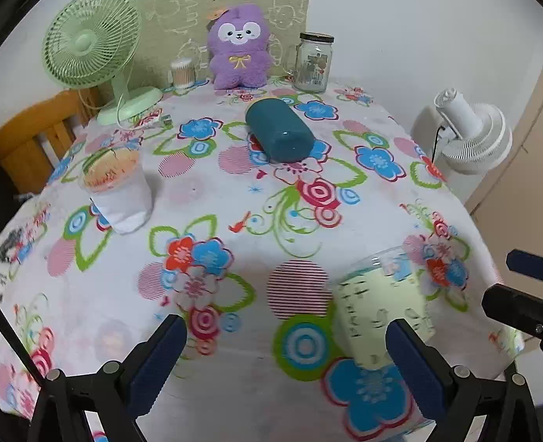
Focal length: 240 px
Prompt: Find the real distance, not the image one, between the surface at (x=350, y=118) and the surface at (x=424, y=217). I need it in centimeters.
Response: It's about 24.9 cm.

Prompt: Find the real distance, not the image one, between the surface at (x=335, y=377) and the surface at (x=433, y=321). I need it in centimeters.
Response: It's about 11.6 cm.

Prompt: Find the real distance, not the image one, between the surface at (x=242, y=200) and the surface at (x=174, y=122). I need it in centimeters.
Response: It's about 25.2 cm.

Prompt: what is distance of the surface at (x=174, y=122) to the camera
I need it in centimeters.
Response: It's 39.1 cm away.

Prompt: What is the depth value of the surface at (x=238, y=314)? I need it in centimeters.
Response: Estimated at 18.7 cm.

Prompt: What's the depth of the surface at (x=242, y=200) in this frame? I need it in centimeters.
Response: I'd say 26.6 cm.

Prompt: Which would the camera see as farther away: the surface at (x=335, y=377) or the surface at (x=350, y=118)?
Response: The surface at (x=350, y=118) is the farther one.

